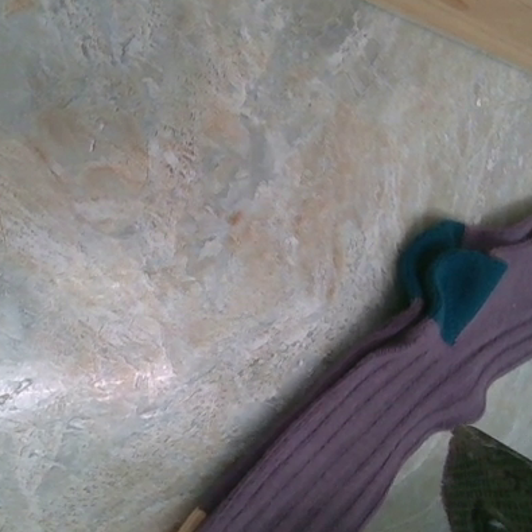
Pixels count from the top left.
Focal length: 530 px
Sideways move to line up with the sock @ (408, 396), please. Measure in centimetres. Reply in plain English.
It comes to 8.7 centimetres right.
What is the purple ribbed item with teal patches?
A pair of socks
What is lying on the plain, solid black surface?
The surface isn't solid black; it is pale and mottled, like stone.
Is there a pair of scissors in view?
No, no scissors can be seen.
Can you tell how far the sock @ (408, 396) is from the camera? Measure in centimetres. Reply in plain English.
Maybe 22.8 centimetres.
